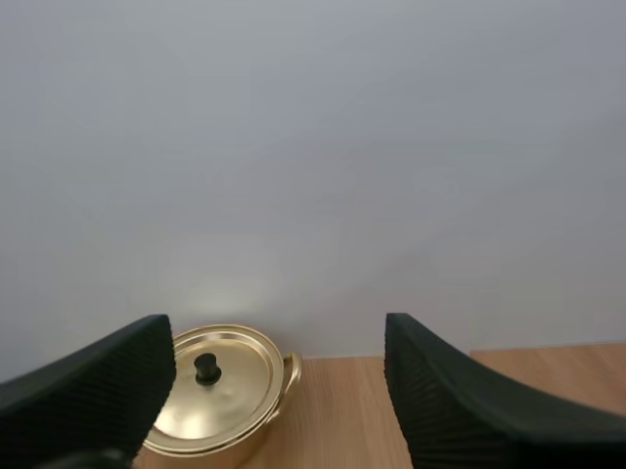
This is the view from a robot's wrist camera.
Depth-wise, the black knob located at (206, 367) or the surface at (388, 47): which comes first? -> The surface at (388, 47).
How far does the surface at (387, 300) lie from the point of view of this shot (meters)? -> 0.493 meters.
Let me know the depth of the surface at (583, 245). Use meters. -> 0.468 meters.
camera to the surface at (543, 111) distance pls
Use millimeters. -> 386 millimeters.
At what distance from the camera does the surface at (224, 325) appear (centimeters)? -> 48.3 centimeters.
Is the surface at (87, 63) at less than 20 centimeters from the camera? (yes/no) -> No.
